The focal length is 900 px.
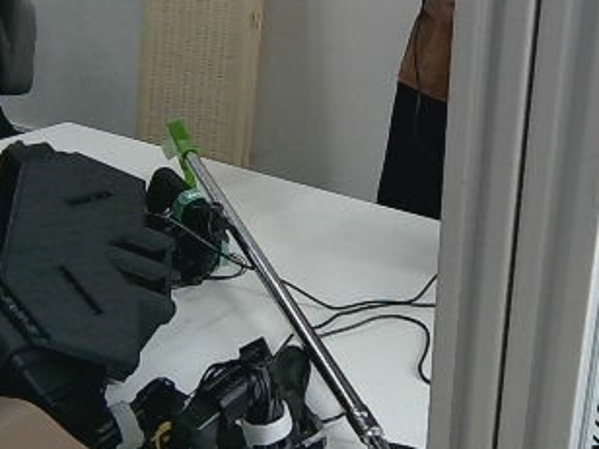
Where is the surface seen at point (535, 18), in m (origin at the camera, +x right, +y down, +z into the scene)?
(0.078, -0.068, 0.293)

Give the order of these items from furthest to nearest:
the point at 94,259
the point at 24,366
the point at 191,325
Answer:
the point at 191,325
the point at 94,259
the point at 24,366

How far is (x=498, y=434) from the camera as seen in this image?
35.5cm

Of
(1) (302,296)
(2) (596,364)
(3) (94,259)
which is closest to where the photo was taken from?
(2) (596,364)

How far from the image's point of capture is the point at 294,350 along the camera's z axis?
843 millimetres

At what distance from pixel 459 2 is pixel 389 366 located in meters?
0.609

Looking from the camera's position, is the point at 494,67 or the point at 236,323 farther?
the point at 236,323

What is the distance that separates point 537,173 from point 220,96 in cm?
242.7

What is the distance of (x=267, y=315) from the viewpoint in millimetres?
974

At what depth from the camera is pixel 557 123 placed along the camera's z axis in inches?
11.67

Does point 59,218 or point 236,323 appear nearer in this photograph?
point 59,218

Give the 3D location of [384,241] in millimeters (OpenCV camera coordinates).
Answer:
(109, 23, 1155)

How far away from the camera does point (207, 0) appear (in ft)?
8.618

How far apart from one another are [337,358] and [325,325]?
6.8cm

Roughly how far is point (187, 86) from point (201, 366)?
6.377ft

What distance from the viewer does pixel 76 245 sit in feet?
2.589

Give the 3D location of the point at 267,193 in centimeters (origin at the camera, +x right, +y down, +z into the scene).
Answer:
(-4.6, -4.5, 130.6)

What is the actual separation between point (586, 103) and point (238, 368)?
412 millimetres

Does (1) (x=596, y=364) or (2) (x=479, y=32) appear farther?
(1) (x=596, y=364)

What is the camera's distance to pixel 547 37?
0.290m

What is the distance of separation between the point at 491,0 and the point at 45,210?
581 mm

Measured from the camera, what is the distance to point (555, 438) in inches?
13.21

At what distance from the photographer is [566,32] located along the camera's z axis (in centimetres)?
28.5
